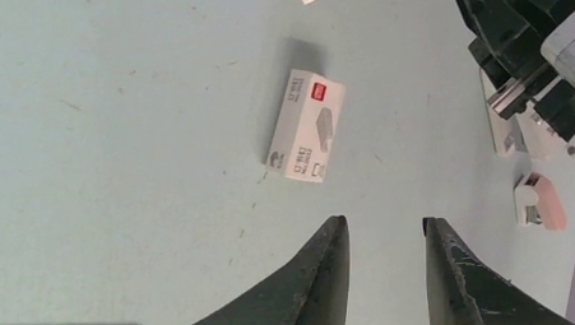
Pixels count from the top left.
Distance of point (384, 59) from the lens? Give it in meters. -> Close to 0.343 m.
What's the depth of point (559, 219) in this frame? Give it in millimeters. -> 530 mm from the camera.
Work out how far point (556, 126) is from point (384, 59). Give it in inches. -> ~6.4 in
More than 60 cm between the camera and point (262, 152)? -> no
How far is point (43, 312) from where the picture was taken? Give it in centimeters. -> Approximately 22.9 cm.
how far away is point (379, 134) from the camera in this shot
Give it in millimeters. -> Somewhere near 354 mm.
